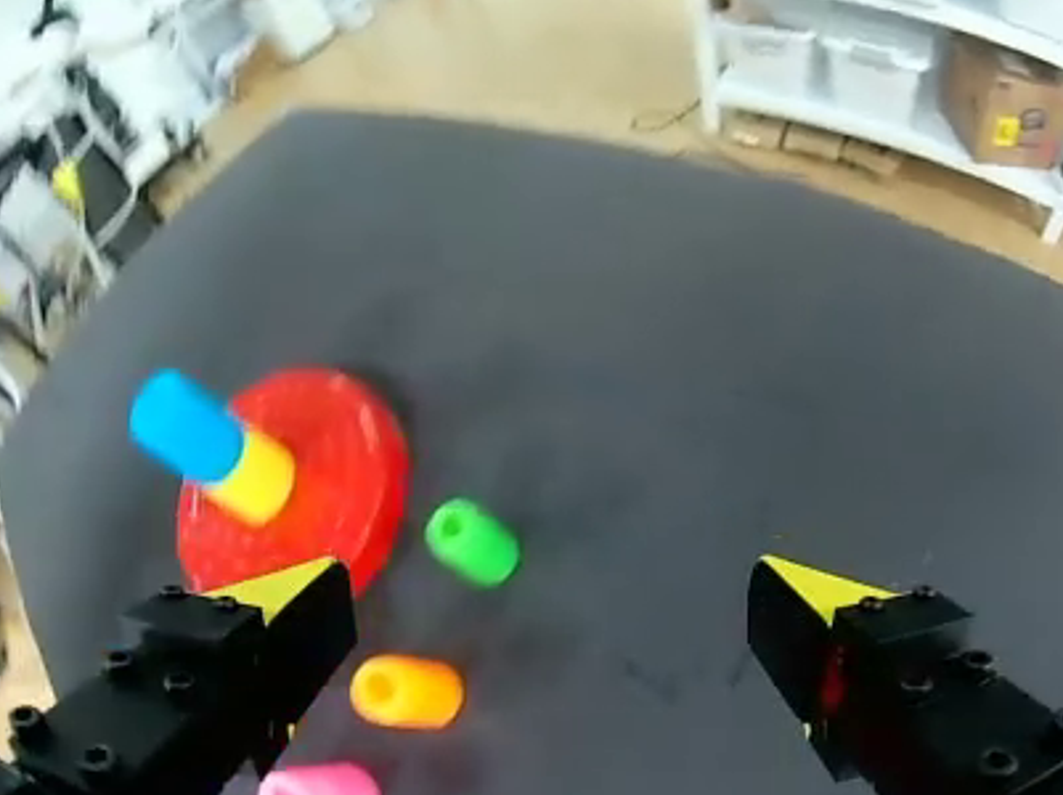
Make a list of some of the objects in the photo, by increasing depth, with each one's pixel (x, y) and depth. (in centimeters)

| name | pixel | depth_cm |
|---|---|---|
| orange cylinder | [388, 690] | 20.0 |
| blue cylinder | [178, 422] | 21.8 |
| green cylinder | [462, 536] | 22.8 |
| yellow cylinder | [258, 488] | 27.0 |
| red round base | [348, 496] | 28.6 |
| white plastic bin | [878, 78] | 115.6 |
| white plastic bin | [772, 59] | 131.5 |
| brown cardboard box | [876, 160] | 131.9 |
| brown cardboard box | [799, 139] | 143.1 |
| brown cardboard box | [743, 128] | 154.9 |

